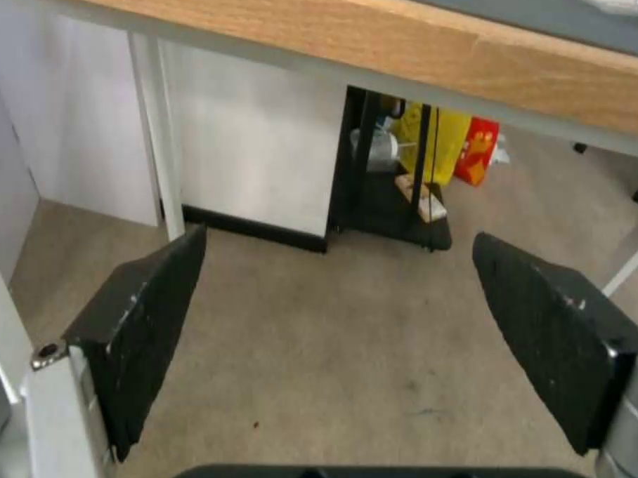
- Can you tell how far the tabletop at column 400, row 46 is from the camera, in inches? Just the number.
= 6.2
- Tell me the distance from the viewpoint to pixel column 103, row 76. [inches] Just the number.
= 33.5
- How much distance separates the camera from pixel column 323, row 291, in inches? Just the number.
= 39.7
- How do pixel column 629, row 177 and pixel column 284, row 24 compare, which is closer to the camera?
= pixel column 284, row 24
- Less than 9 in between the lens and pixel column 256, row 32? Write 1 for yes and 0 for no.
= 1
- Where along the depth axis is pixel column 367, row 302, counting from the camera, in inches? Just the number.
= 39.5
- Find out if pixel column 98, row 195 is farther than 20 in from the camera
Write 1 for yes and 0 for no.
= 1
